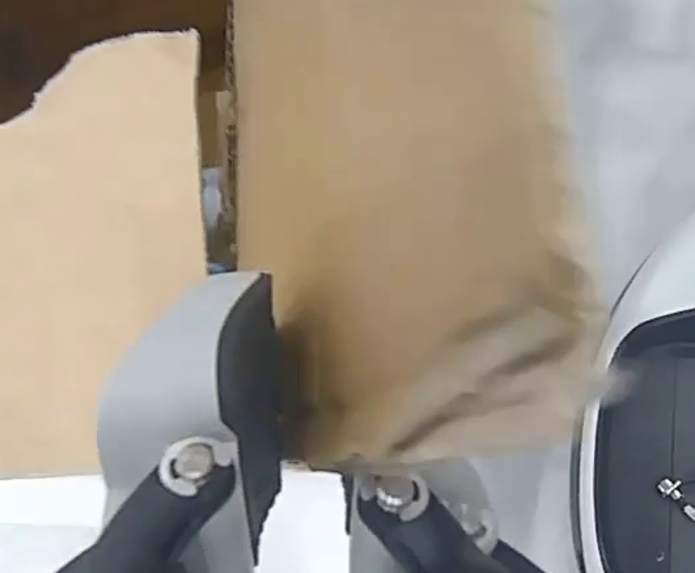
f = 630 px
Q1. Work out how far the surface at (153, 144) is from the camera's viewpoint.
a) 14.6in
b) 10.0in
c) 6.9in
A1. c

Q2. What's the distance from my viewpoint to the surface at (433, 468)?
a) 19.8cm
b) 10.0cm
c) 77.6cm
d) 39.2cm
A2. b

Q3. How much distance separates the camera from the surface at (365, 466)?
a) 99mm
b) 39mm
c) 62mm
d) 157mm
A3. a

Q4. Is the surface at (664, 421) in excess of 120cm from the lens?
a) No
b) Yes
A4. a

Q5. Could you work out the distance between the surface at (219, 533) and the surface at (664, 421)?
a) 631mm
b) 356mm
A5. a

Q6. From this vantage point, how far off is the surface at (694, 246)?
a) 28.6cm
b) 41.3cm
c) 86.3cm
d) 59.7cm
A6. d

